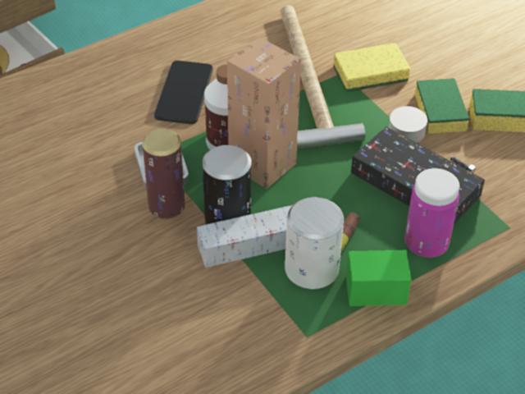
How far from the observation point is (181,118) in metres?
1.658

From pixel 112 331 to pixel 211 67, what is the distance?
21.25 inches

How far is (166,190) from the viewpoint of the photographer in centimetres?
147.6

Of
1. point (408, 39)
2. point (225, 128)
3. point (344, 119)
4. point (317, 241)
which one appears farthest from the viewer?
point (408, 39)

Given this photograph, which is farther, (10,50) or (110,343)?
(10,50)

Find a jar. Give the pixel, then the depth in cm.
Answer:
(431, 213), 140.6 cm

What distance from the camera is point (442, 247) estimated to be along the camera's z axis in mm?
1462

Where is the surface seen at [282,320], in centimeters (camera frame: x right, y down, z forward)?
(2.7, 16.3, 140.1)

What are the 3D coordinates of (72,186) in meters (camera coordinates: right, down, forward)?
(-0.280, -0.015, 1.566)

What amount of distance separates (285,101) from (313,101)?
0.633ft

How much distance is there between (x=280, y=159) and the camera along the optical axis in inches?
61.21

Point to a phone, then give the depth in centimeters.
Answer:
[184, 92], 170.2 centimeters

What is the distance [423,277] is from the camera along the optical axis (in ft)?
4.768

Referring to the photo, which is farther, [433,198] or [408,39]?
[408,39]

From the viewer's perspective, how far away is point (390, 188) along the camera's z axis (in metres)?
1.549

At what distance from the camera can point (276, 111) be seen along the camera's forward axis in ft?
4.832

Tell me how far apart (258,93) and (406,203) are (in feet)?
0.920

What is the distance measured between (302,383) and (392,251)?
0.718 ft

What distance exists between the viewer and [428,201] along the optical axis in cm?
139.7
